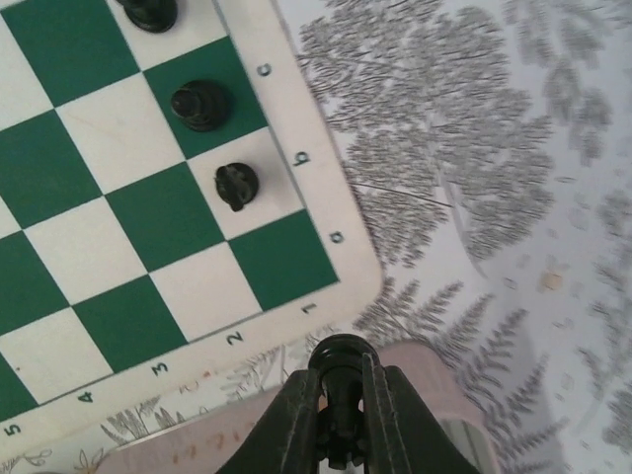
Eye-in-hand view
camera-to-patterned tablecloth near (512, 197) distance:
19 cm.
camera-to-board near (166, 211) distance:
18 cm.
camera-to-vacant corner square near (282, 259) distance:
19 cm.
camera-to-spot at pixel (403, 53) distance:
17 cm.
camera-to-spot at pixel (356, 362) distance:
10 cm.
